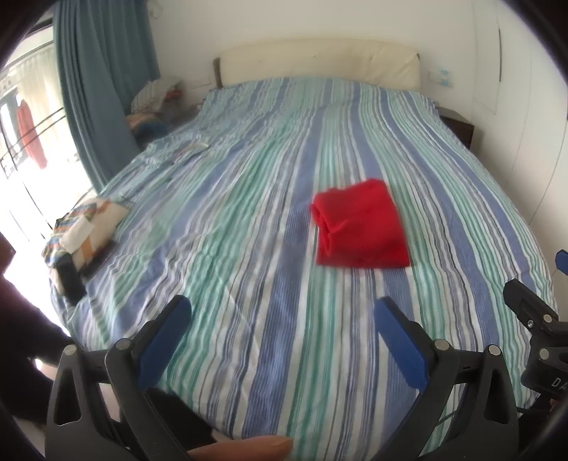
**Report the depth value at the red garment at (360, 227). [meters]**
0.409 meters or so.

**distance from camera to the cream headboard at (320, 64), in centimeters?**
About 121.4 centimeters.

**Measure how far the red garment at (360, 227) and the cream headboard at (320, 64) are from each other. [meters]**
About 1.465 meters.

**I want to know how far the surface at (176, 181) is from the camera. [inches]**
I'd estimate 28.0 inches.

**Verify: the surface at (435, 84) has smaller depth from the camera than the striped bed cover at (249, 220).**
nope

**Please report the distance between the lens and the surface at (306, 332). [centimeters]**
I'd estimate 31.6 centimeters.

